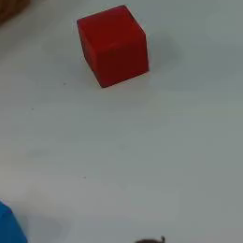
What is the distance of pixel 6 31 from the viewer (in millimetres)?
612

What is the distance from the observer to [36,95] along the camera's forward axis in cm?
54.6

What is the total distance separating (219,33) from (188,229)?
9.04 inches

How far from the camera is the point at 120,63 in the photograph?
52.5cm

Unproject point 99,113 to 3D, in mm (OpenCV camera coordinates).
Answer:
(-20, -7, 523)

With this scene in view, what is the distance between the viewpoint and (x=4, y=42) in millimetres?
601

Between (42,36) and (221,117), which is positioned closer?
(221,117)

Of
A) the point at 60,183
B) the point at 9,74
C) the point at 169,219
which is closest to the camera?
the point at 169,219

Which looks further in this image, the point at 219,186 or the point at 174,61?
the point at 174,61

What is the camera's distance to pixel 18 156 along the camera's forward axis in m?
0.501

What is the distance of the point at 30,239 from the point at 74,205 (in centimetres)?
4.2

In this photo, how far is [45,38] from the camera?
0.598 metres

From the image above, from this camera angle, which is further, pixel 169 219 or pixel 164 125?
pixel 164 125

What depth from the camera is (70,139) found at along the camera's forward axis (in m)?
0.506

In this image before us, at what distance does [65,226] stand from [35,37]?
23.0cm

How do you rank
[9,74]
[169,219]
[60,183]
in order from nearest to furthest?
1. [169,219]
2. [60,183]
3. [9,74]

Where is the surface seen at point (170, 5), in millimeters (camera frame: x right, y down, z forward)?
(53, -126, 613)

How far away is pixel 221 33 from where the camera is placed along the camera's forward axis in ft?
1.888

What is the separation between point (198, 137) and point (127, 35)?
0.111 m

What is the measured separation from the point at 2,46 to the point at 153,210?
25.3cm

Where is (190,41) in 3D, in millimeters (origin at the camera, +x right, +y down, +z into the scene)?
(69, -81, 572)

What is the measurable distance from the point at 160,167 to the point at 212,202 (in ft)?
0.181

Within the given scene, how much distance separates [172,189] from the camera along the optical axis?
1.507 feet
